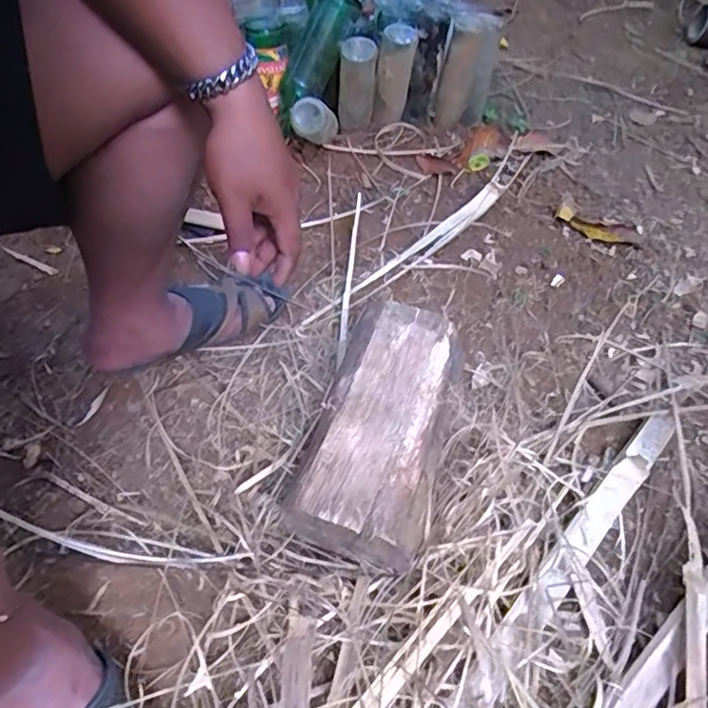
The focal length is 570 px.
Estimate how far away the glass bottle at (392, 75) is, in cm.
100.0
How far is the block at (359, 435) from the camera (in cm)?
60.1
